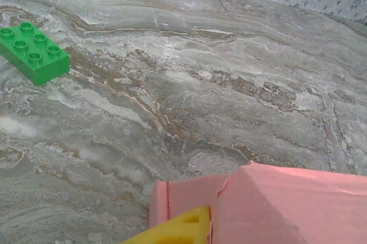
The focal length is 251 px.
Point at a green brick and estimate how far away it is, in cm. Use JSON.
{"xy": [34, 52], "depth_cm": 19.5}
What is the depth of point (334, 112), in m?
0.346
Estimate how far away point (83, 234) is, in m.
0.162
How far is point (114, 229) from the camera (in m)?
0.171
